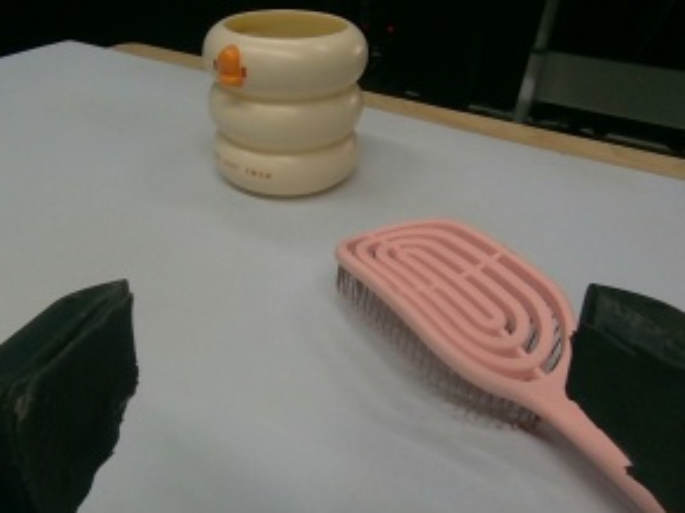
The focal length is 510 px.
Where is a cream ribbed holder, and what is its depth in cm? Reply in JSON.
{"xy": [285, 55], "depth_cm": 28.1}
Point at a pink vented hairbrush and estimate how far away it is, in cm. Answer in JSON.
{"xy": [475, 312], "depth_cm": 20.7}
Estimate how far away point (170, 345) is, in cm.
23.4
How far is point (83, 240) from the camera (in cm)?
29.9
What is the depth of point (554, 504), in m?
0.177
